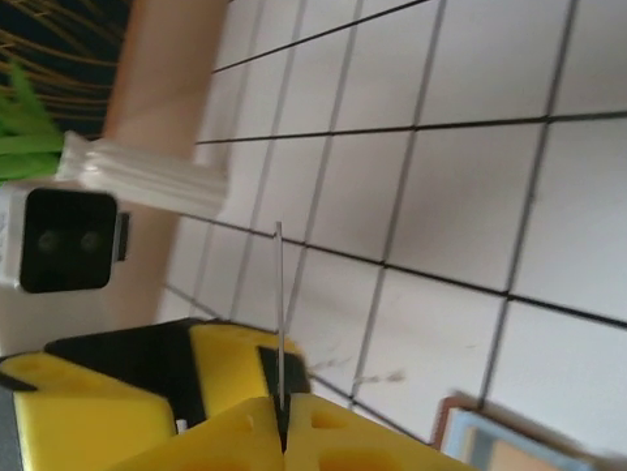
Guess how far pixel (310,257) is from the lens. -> about 44.7 cm
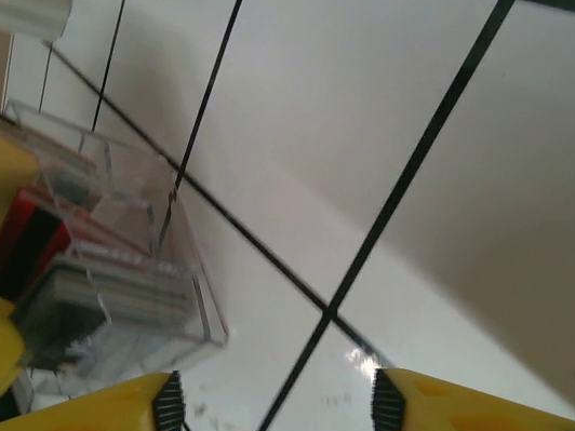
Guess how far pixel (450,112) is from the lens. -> about 11.5 cm
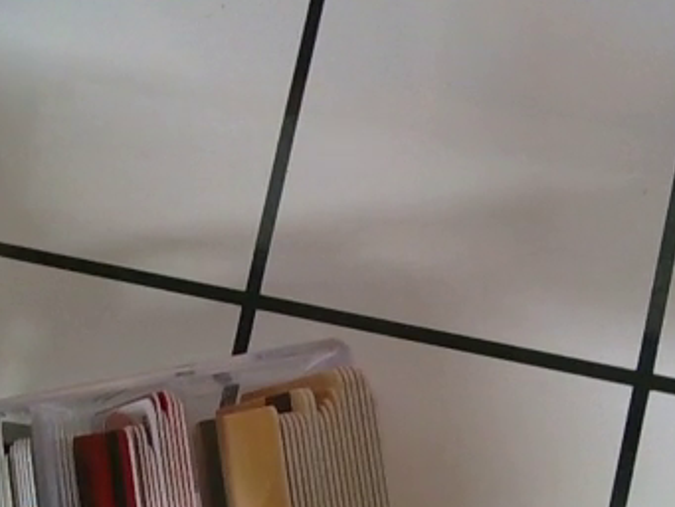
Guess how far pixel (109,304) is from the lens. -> about 21.1 cm
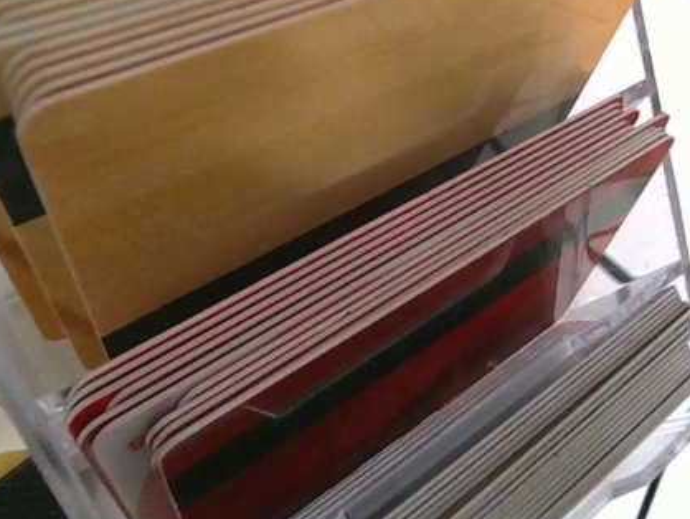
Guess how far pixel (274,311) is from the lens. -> about 6.5 cm
